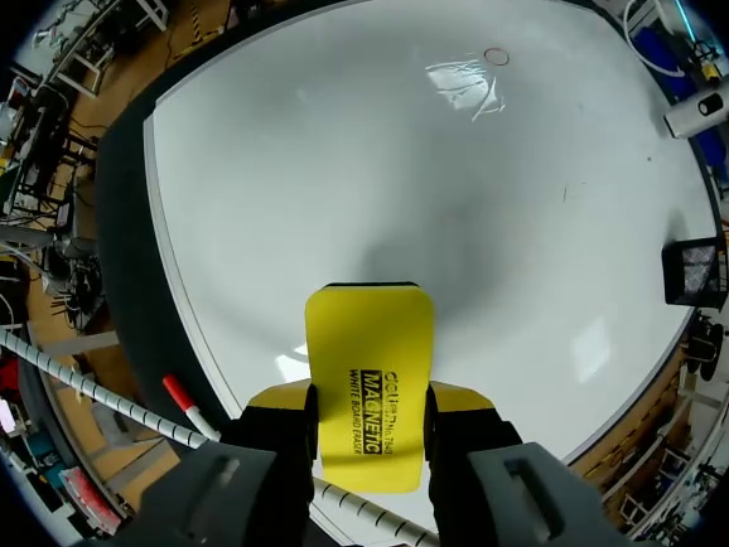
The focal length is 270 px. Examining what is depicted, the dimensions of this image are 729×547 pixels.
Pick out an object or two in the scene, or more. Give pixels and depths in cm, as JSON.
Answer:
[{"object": "yellow eraser", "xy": [367, 369], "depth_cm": 9.2}]

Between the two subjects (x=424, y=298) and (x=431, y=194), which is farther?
(x=431, y=194)

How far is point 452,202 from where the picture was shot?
0.181 metres

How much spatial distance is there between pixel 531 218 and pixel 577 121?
14.4 cm

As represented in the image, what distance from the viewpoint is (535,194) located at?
0.177 m

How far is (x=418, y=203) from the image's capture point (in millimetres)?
182

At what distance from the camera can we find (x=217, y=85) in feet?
0.637

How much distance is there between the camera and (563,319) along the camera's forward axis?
17.4cm

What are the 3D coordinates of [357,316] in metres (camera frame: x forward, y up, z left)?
(0.092, -0.015, 0.002)

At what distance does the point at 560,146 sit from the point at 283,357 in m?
0.302

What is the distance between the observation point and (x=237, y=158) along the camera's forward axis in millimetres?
190

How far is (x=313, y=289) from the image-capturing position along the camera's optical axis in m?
0.184

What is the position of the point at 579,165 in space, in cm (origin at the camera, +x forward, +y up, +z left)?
(17.4, 10.2, -20.3)

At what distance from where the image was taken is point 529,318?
0.176 metres

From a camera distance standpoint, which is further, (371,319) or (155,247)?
(155,247)

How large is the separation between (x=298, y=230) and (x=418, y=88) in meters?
0.156

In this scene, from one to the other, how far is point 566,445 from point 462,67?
39.3 centimetres
